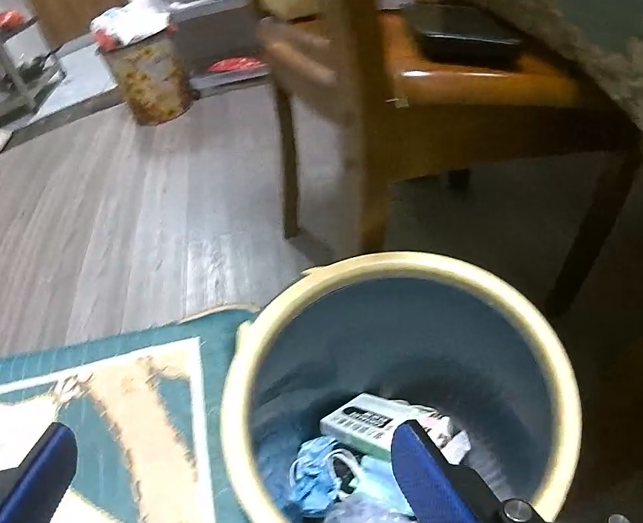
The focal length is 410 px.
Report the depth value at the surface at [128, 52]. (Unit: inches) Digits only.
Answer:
37.4
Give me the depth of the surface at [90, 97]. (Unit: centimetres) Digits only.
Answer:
150.0
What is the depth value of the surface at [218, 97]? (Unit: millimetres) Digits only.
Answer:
1236
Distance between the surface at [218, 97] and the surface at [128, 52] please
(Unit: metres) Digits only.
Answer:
0.348
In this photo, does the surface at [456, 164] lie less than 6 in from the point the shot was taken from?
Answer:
no
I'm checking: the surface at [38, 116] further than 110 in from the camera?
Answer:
no
